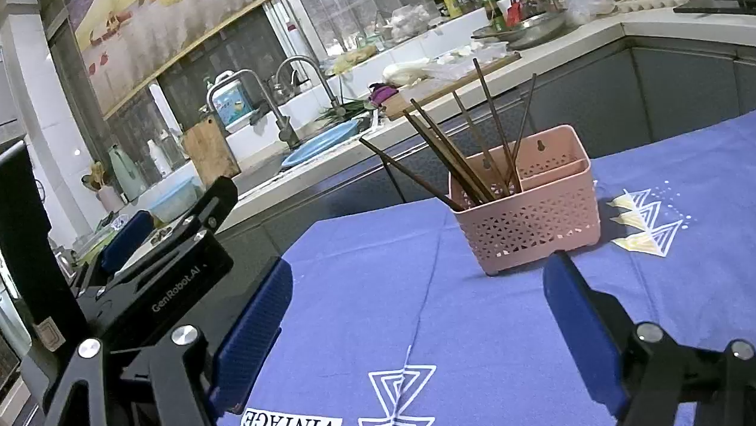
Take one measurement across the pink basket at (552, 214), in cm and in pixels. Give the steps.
True size ~ 15.5 cm
Edges: (457, 220), (593, 180)
Size in the image = sqrt((593 - 457)**2 + (220 - 180)**2) = 142 px
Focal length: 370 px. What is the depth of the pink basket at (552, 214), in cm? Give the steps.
Depth = focal length * true size / size in the image = 370 * 15.5 / 142 = 40.4 cm
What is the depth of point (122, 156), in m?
1.357
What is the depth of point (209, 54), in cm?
134.0
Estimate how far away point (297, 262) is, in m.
0.693
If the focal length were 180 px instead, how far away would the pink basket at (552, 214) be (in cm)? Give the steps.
Depth = focal length * true size / size in the image = 180 * 15.5 / 142 = 19.6 cm
